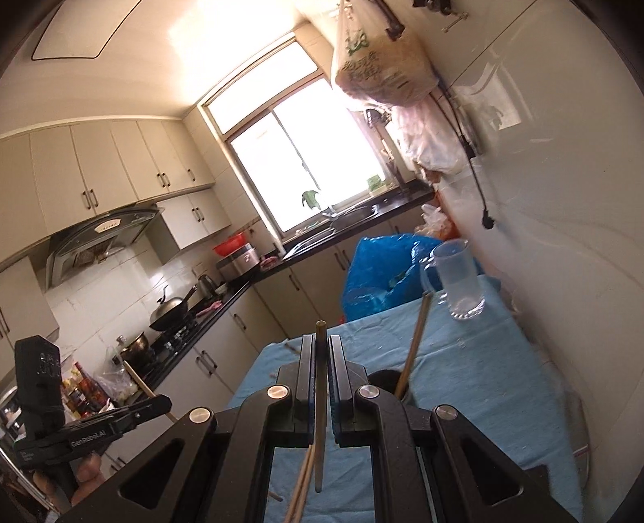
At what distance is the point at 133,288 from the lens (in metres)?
1.42

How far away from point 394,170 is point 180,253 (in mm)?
1777

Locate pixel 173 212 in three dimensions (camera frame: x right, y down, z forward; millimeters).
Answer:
(-1149, -396, 1686)

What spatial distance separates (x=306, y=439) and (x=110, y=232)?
1522mm

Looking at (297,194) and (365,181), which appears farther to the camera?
(297,194)

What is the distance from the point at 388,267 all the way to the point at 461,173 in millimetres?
424

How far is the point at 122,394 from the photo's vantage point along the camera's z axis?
764 millimetres

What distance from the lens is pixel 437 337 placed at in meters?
0.45

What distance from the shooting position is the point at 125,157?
1275mm

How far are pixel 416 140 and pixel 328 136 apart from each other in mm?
1536

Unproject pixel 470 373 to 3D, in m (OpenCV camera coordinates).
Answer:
(0.244, 0.178, 0.326)

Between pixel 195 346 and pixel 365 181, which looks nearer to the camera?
pixel 195 346

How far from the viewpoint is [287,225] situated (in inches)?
92.16

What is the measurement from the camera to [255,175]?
2224 millimetres

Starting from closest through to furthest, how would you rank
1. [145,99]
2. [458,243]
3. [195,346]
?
[458,243]
[195,346]
[145,99]

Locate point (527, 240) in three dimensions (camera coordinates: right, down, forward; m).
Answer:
(0.442, -0.054, 0.402)

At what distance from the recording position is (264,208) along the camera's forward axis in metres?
2.30

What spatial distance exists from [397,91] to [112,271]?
1.90 m

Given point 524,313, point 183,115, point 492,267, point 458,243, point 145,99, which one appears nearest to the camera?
point 458,243

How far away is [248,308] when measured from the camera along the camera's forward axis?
170.9 centimetres

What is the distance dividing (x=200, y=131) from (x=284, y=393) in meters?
2.67

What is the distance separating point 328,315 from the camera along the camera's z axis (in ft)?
5.92

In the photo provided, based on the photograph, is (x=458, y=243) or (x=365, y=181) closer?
(x=458, y=243)
